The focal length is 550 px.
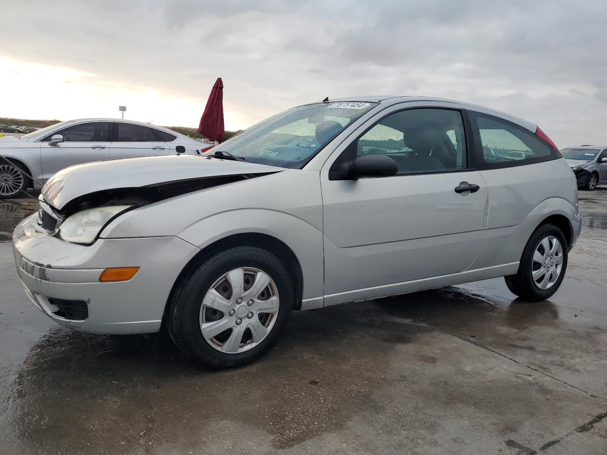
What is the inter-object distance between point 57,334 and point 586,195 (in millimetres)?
16456

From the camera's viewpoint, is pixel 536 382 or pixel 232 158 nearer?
pixel 536 382

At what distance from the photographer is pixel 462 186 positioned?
3.83 metres

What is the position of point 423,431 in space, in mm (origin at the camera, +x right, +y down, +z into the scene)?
(548, 931, 2506)

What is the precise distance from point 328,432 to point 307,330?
133cm

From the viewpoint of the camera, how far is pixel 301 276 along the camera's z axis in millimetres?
3230

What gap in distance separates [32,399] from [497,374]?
8.15ft

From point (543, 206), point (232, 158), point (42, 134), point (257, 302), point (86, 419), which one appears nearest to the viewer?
point (86, 419)

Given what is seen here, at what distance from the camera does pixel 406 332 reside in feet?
12.4

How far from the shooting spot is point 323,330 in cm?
378

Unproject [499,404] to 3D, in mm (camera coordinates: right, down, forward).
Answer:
(998, 901, 2795)

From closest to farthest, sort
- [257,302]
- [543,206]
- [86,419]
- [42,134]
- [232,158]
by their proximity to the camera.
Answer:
[86,419] → [257,302] → [232,158] → [543,206] → [42,134]

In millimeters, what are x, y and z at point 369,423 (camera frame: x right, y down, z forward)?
(307, 913, 2545)

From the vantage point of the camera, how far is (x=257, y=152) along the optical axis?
3.69m

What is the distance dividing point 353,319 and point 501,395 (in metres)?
1.33

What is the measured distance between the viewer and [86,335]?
3523 mm

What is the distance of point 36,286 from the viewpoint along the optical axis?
9.25ft

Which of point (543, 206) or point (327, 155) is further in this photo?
point (543, 206)

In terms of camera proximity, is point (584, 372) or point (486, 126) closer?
point (584, 372)

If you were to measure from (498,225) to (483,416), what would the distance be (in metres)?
1.80

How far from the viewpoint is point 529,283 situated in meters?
4.48

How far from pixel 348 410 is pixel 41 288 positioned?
1657 millimetres

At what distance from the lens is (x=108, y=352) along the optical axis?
3.25 meters
